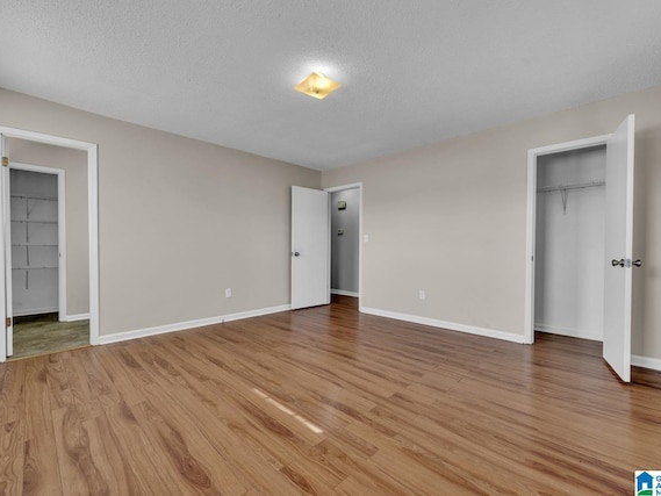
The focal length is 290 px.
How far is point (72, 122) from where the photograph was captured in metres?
2.97

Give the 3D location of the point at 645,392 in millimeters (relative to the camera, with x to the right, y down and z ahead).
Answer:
(2277, 1041, 2135)

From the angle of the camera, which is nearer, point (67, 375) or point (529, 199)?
point (67, 375)

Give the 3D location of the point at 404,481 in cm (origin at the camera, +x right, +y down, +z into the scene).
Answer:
(34, 105, 133)

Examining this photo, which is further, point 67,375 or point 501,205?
point 501,205

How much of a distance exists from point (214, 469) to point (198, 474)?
71mm

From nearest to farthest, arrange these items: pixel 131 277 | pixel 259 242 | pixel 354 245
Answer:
pixel 131 277 → pixel 259 242 → pixel 354 245

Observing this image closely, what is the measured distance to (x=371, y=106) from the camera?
2.92m

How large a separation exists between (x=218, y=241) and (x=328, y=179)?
7.56 feet

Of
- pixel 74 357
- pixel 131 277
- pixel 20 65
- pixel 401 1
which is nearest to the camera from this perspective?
pixel 401 1

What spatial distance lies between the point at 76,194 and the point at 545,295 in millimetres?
6593

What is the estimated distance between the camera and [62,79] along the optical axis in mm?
2443

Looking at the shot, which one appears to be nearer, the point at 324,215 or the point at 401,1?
the point at 401,1

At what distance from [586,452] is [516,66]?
8.39 feet

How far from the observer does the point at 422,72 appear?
234cm

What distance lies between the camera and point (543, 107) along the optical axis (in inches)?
116

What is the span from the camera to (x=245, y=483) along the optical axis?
4.30 ft

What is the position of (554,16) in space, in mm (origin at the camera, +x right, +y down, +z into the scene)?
(1349, -1394, 1772)

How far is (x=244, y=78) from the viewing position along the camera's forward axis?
243 cm

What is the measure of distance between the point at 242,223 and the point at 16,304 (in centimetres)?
363

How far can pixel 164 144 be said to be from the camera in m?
3.58

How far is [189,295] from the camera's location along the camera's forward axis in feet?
12.5

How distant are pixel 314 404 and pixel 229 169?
339 cm
